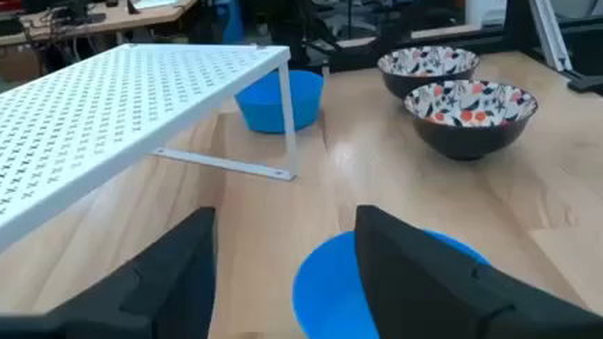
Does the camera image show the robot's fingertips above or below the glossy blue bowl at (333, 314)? In the camera image, the robot's fingertips are above the glossy blue bowl at (333, 314).
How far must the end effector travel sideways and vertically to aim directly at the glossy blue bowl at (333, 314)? Jog 4.5 cm to the right and 14.6 cm down.
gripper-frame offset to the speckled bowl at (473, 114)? In the end effector's own frame, reaching the speckled bowl at (473, 114) takes a move of 22.5 cm to the right, 7.0 cm down and 36.4 cm forward.
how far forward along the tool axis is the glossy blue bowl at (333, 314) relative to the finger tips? Approximately 14.6 cm.
